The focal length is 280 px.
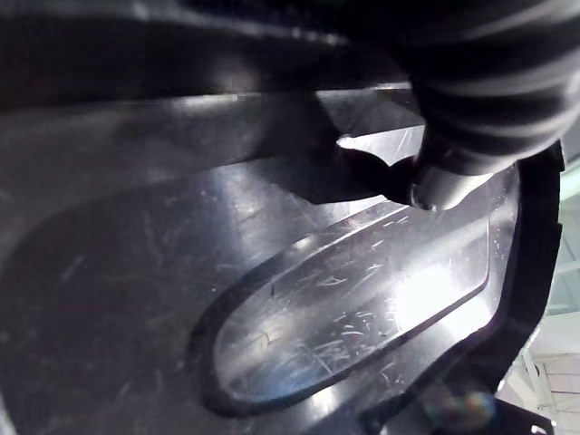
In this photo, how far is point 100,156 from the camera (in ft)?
0.249

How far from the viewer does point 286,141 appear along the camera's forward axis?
10.1 centimetres

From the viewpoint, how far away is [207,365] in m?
0.103

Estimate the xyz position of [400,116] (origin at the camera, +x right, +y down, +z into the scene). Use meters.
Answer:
(0.047, -0.054, 0.130)

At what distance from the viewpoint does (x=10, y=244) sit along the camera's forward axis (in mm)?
68

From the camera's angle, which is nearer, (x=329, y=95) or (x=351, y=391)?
(x=329, y=95)

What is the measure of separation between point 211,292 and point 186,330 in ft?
0.048

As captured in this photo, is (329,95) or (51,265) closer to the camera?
(51,265)

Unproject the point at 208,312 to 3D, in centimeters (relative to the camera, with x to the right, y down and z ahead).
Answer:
(-3.1, 2.7, 9.9)

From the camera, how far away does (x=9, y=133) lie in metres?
0.064

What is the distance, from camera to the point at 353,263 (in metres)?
0.134

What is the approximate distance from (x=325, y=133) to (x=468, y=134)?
0.164 ft

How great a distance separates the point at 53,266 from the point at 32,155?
2.8 cm

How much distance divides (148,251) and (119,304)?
0.057 ft

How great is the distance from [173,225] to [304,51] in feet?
0.220

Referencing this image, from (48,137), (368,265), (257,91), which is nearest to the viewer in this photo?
(48,137)

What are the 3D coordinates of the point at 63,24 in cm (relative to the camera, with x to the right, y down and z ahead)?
(-4.9, -4.4, 5.9)

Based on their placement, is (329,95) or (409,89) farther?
(409,89)

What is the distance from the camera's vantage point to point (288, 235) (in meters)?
0.110

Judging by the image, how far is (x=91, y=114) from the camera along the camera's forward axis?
7.3 cm

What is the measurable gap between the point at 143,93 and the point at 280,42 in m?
0.041

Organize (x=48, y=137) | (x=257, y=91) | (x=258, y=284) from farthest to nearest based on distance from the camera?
(x=258, y=284), (x=257, y=91), (x=48, y=137)

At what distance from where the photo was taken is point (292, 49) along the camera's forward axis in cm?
8.5
